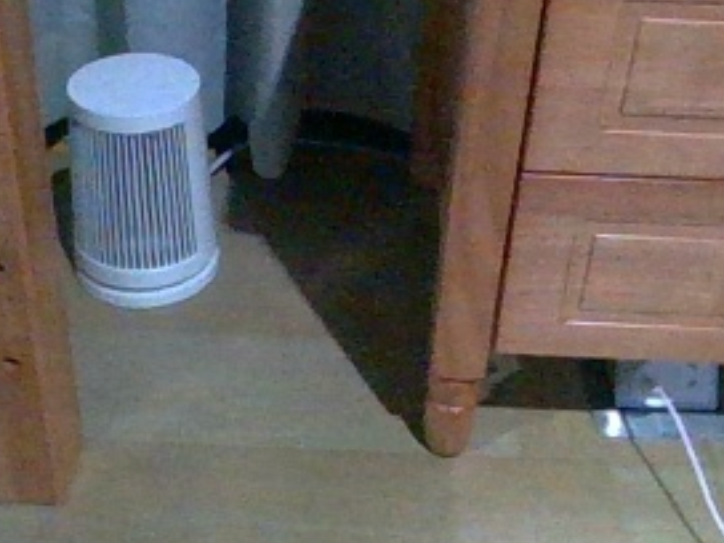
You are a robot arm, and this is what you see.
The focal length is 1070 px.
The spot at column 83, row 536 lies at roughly 730mm from the camera.
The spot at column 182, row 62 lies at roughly 933mm from the camera.
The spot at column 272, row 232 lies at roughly 994mm from the camera.
